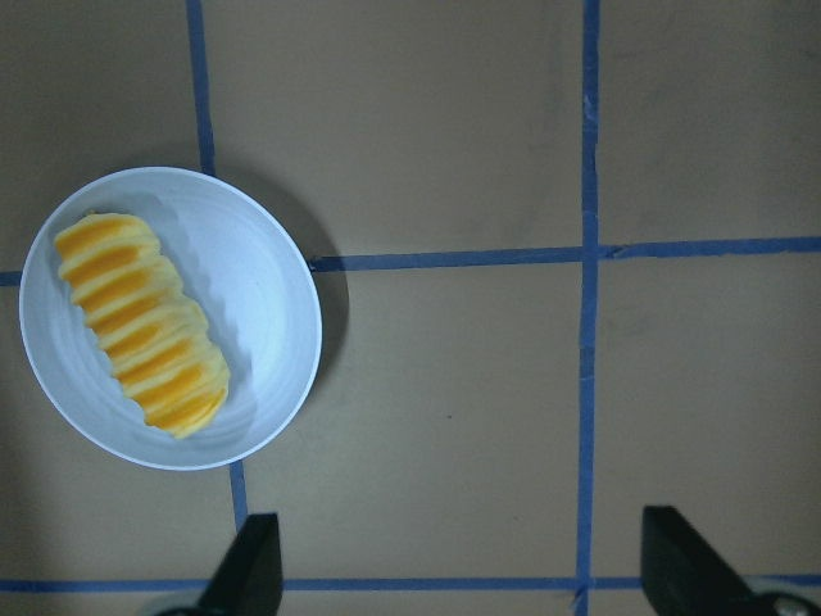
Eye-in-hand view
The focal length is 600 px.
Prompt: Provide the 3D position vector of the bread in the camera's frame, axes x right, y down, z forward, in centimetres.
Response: (-16.1, 1.1, 36.5)

